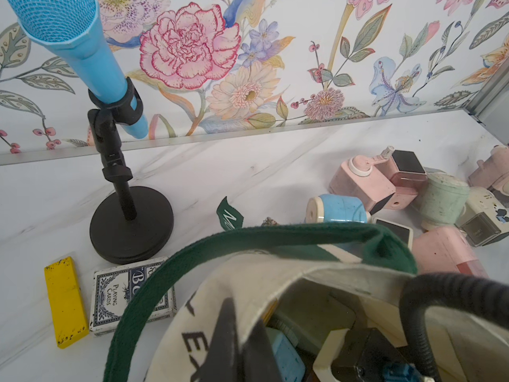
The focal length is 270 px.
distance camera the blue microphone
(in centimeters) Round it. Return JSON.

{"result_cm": 15}

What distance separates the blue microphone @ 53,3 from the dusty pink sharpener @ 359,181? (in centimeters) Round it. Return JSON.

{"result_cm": 39}

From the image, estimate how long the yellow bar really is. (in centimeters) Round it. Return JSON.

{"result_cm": 9}

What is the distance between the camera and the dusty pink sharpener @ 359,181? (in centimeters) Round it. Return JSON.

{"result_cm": 39}

